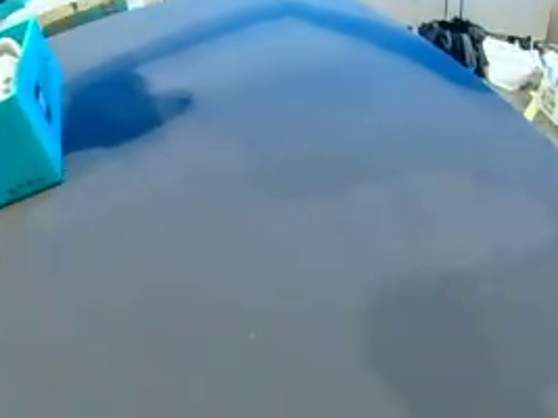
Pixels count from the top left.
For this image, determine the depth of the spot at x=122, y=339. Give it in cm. 34.5
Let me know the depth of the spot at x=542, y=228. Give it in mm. 427
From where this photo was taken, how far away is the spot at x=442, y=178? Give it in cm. 47.8
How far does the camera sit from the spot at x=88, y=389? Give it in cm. 31.0
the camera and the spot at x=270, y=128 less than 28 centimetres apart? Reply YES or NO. NO
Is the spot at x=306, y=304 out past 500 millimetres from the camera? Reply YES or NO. NO
